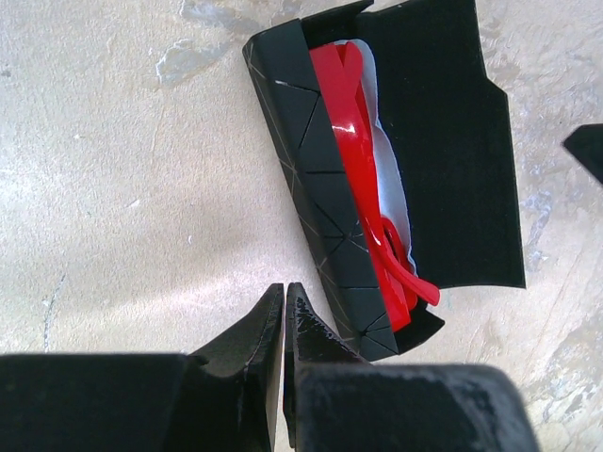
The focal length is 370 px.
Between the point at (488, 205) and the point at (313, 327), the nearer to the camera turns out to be the point at (313, 327).
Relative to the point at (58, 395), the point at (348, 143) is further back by 123 millimetres.
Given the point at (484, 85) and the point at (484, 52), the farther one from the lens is the point at (484, 52).
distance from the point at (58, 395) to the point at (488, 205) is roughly 201 millimetres
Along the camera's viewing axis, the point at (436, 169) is 187 millimetres out.
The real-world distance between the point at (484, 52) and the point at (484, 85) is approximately 47 millimetres.
